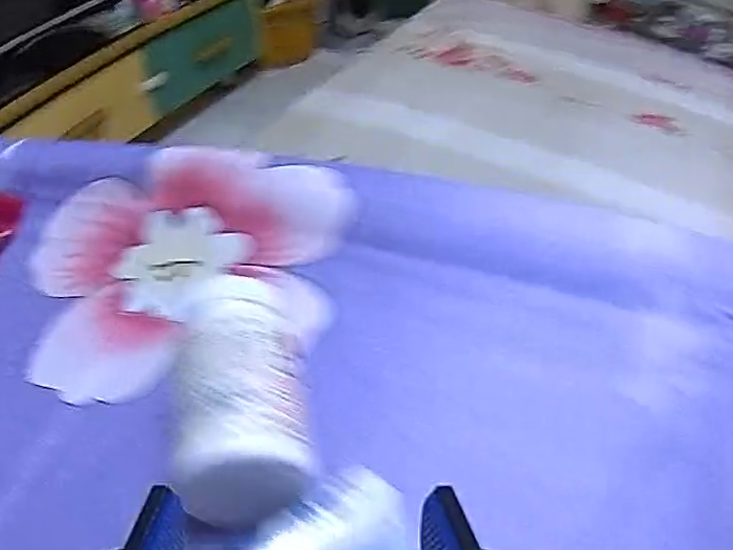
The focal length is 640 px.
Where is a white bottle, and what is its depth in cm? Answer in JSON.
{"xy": [245, 460], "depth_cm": 18.6}
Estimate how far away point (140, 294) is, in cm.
29.7
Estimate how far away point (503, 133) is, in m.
1.374
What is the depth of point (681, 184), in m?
1.212
